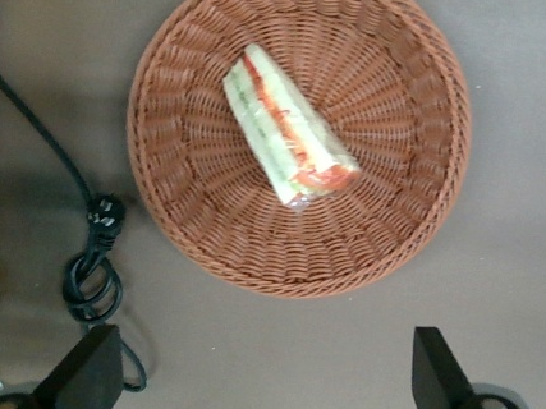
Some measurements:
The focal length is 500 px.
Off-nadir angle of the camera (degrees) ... 18
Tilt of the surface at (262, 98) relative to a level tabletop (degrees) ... 46
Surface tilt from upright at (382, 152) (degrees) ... 87
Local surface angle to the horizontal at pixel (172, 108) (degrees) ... 59
